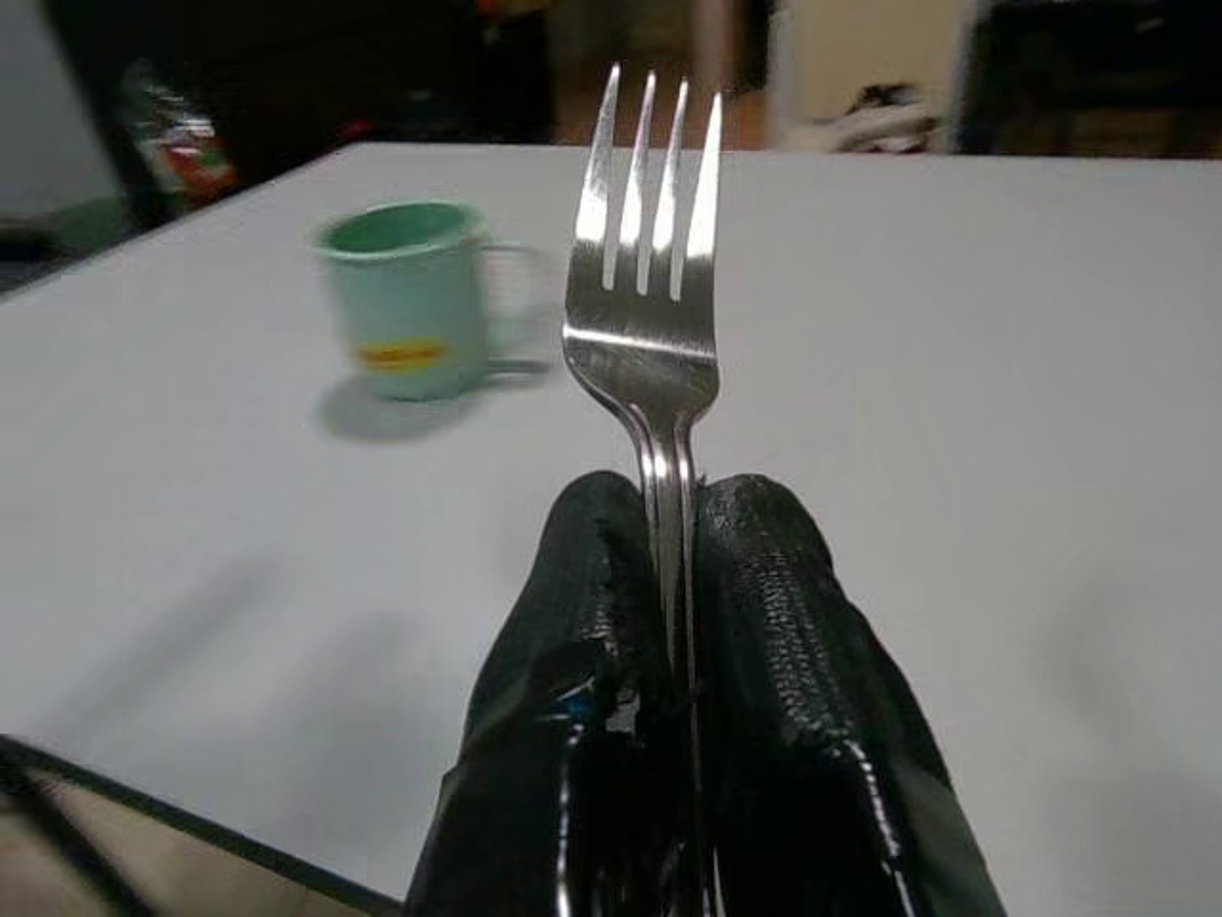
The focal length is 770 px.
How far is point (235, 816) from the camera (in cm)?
21.9
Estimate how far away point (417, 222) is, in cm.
39.1
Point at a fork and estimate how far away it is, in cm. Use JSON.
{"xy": [638, 316], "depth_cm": 12.1}
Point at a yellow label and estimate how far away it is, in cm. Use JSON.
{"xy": [409, 354], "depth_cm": 37.2}
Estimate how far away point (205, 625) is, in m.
0.278
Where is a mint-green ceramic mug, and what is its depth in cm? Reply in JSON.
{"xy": [405, 262], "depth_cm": 34.8}
